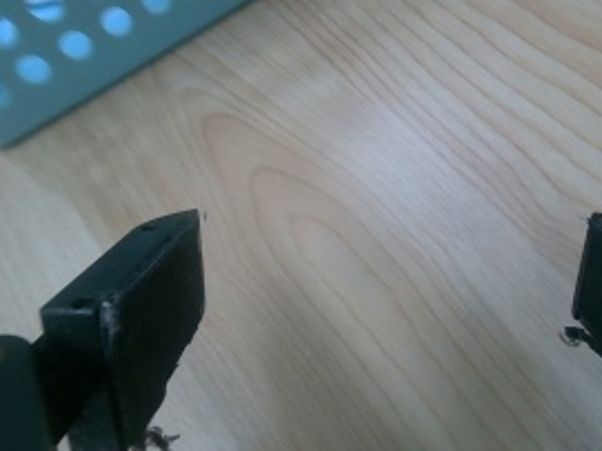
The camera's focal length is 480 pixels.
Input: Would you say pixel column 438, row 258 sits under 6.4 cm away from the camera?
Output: No
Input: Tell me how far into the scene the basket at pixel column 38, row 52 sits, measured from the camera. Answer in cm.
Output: ~15.5 cm
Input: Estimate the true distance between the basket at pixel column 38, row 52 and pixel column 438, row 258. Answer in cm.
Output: ~13.6 cm
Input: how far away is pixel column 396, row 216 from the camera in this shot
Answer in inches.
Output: ~5.4 in
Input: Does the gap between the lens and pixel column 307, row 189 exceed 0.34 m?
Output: No
